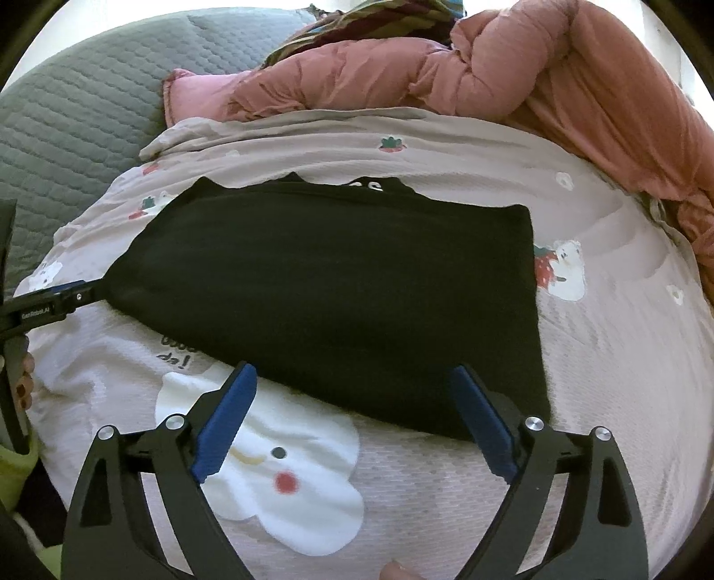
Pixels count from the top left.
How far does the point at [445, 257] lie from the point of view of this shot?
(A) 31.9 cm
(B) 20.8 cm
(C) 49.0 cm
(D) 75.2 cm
B
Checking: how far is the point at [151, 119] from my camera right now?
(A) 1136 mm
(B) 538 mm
B
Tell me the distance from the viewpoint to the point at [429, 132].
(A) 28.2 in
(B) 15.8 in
B
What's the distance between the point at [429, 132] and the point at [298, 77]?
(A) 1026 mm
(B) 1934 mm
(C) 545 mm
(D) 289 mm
D
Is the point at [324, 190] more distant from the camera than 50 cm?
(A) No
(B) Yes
A
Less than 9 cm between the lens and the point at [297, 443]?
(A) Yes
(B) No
B
